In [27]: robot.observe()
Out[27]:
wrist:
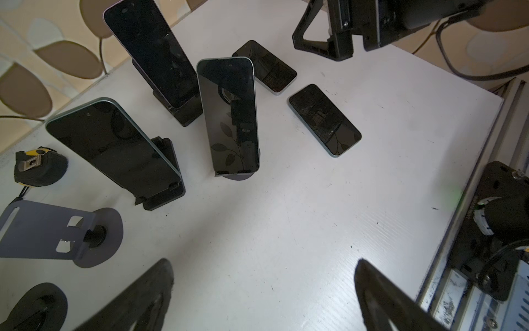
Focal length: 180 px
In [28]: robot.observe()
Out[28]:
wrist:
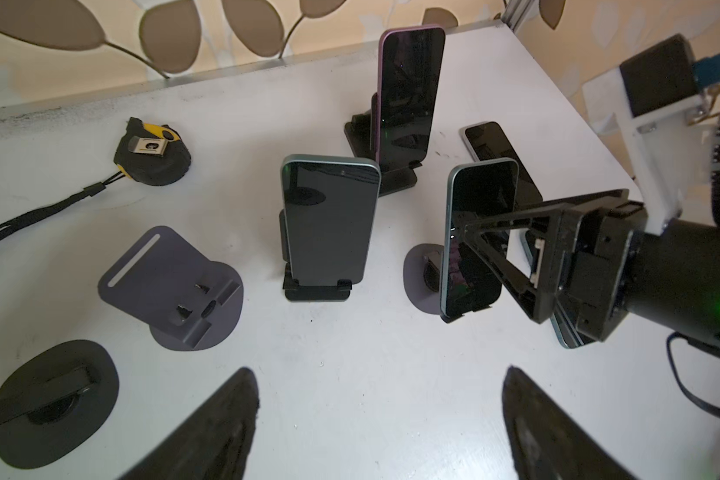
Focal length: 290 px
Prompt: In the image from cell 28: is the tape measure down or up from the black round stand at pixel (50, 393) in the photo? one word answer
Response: up

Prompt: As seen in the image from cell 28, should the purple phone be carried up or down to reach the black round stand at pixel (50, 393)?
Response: down

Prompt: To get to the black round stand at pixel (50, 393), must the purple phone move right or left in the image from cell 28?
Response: left

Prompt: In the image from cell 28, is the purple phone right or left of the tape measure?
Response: right

